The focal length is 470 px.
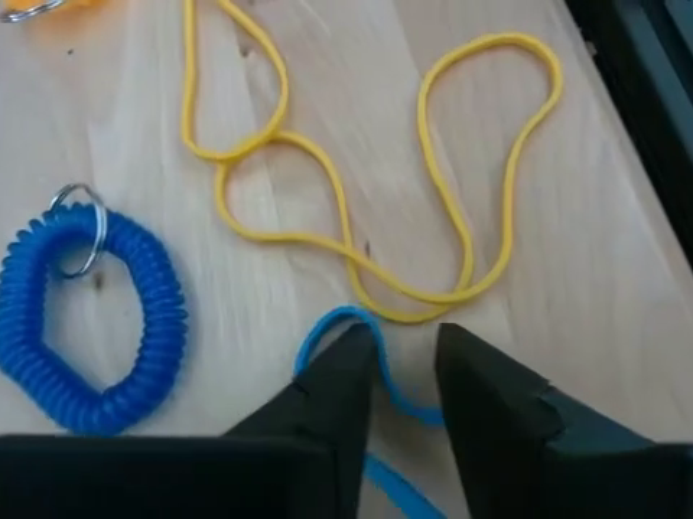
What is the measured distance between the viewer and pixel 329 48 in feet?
0.425

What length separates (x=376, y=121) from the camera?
0.402 feet

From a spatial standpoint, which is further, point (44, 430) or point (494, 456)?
point (44, 430)

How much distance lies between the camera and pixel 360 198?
0.118 m

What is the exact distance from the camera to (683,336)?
0.337ft

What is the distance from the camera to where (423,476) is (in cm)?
10.0

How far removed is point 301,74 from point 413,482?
4.19 inches

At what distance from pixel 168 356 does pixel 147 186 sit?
1.82 inches

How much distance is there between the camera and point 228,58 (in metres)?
0.132

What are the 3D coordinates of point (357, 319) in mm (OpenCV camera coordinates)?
(3, 14, 110)

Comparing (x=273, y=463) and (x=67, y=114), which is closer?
(x=273, y=463)

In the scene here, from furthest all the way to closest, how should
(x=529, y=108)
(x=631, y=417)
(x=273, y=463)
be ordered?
(x=529, y=108), (x=631, y=417), (x=273, y=463)

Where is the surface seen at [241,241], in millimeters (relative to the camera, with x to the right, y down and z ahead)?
(-26, -5, 118)

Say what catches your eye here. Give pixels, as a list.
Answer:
- thin blue band (325,325)

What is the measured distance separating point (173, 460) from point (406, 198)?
0.299 feet

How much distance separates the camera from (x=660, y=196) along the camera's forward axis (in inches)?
4.36

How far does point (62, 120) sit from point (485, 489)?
13.9 cm

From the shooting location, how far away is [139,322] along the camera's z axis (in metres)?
0.114
